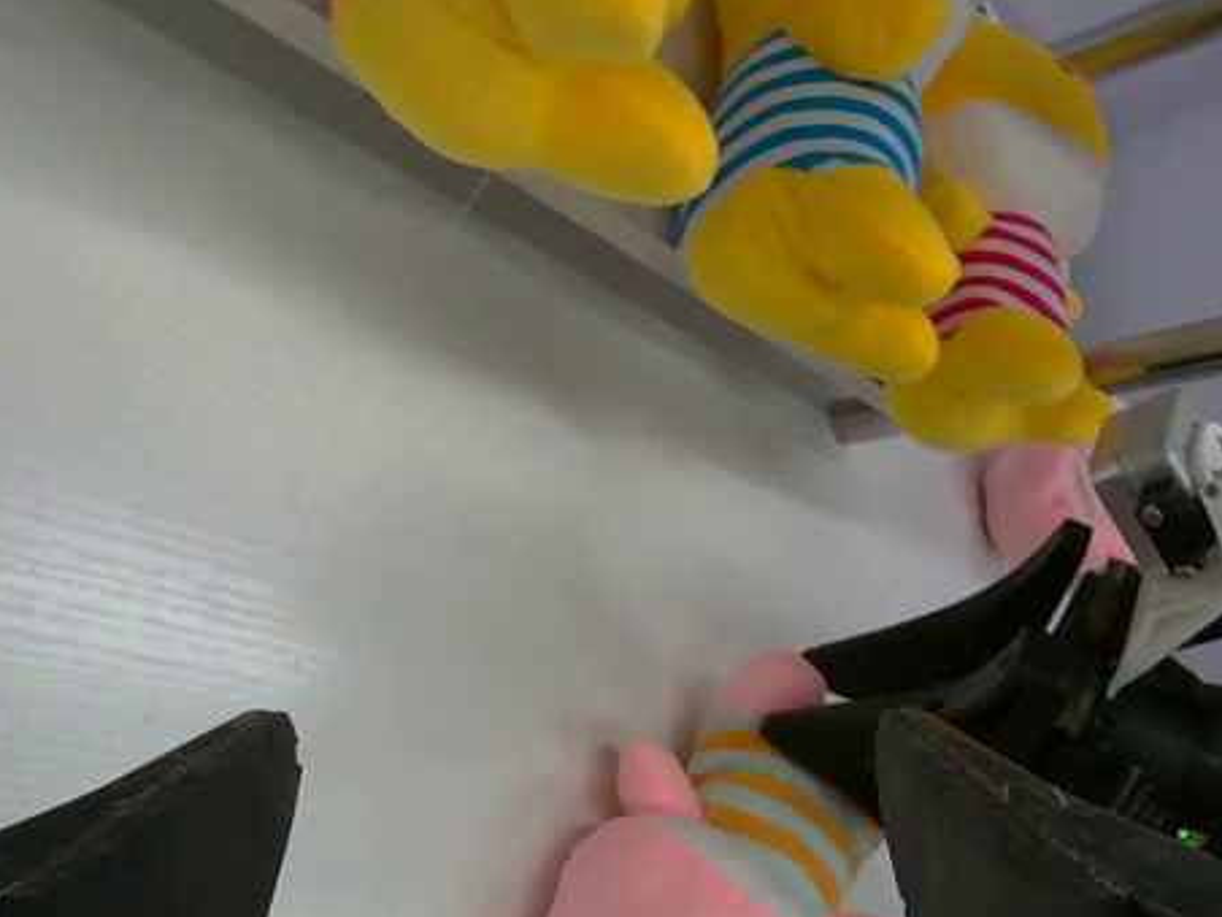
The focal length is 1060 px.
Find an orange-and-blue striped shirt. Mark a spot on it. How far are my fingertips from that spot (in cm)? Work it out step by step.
Where the fingertips would meet: pixel (585, 731), depth ≈ 14.9 cm
Orange-and-blue striped shirt: pixel (766, 802), depth ≈ 38.4 cm
Forward = object depth - fingertip depth = 38.4 - 14.9 = 23.5 cm
Right of the fingertips ≈ 5.7 cm
Down from the fingertips ≈ 5.1 cm
Distance = √(forward² + right² + down²) = √(23.5² + 5.7² + 5.1²) = 24.7 cm
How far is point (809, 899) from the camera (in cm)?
37.2
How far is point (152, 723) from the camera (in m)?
0.270
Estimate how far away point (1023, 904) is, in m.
0.098
